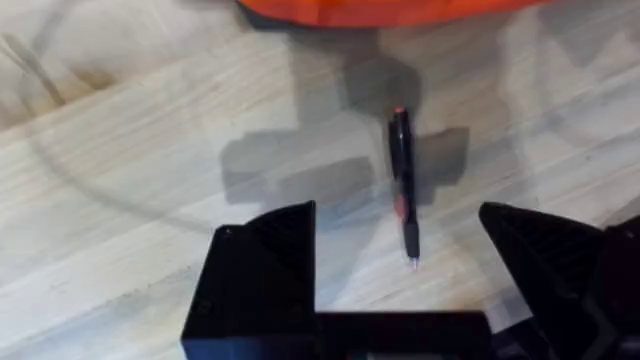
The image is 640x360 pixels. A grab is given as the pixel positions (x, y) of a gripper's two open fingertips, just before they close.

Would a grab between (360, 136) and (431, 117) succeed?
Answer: No

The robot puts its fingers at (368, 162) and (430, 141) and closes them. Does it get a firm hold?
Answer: Yes

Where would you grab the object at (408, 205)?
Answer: [[385, 185], [420, 177]]

